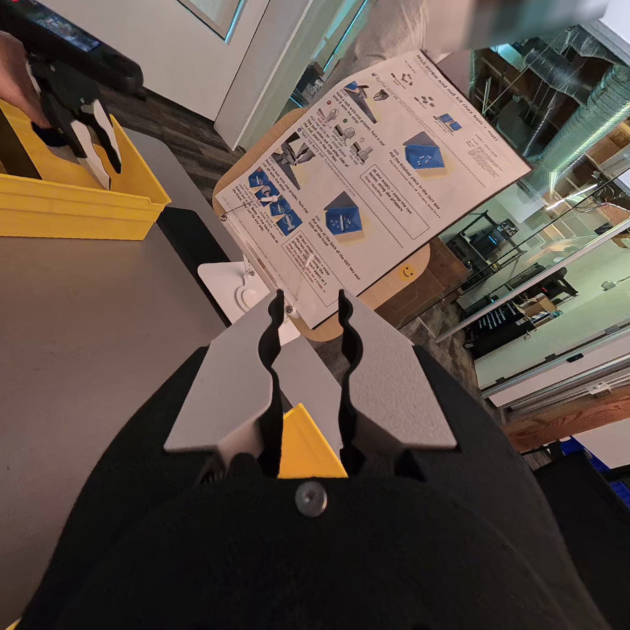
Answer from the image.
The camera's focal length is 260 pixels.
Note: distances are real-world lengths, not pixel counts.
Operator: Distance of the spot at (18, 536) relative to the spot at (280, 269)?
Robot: Roughly 37.8 centimetres in a straight line.
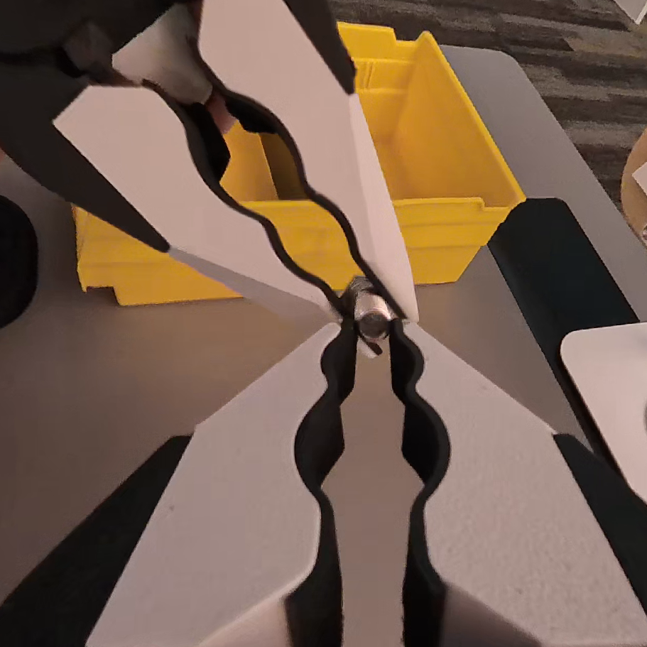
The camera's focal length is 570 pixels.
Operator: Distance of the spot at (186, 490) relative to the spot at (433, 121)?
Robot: Roughly 48.3 centimetres in a straight line.
